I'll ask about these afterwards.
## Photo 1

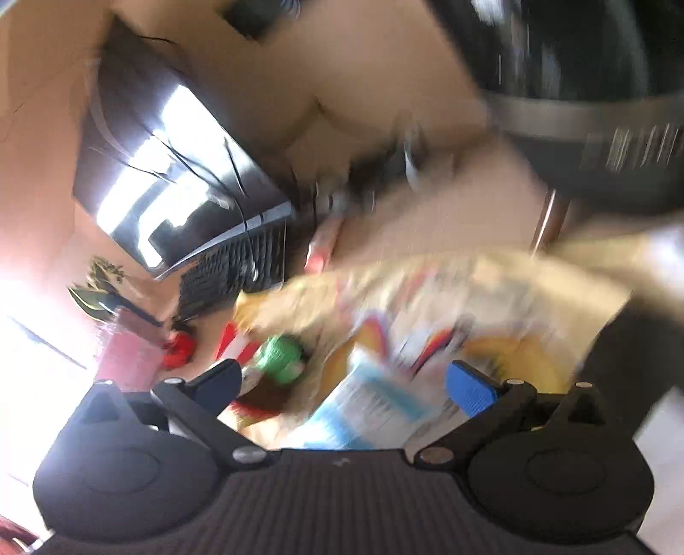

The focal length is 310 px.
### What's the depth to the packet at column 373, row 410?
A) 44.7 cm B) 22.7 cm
B

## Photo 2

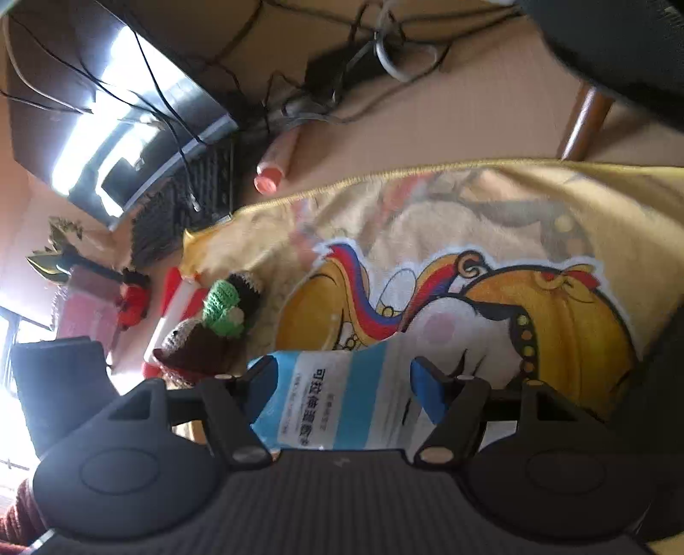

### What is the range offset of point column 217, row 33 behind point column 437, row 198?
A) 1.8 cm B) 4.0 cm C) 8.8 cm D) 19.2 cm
C

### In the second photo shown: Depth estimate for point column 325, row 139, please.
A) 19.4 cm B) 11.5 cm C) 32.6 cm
C

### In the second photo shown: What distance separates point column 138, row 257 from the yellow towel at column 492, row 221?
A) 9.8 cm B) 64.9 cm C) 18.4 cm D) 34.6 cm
B

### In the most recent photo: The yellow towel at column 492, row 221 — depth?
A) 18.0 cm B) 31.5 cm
A

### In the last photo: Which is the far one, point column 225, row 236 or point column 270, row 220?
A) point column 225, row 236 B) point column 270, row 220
A

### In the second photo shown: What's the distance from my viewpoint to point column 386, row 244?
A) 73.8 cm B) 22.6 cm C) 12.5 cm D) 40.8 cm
B

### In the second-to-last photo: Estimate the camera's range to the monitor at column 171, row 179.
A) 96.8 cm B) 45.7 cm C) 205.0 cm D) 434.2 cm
B

